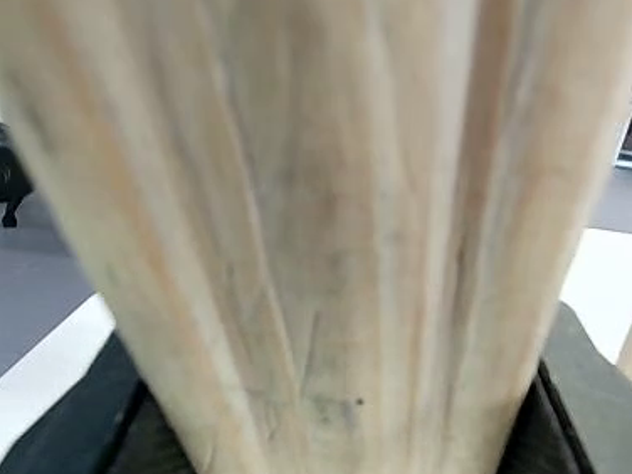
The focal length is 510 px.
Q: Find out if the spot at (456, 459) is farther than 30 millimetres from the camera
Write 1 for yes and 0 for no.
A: 1
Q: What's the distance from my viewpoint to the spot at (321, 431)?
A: ~61 millimetres
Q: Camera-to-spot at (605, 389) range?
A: ~59 millimetres
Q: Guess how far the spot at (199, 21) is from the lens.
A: ~43 millimetres
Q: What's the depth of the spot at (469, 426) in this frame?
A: ~62 millimetres
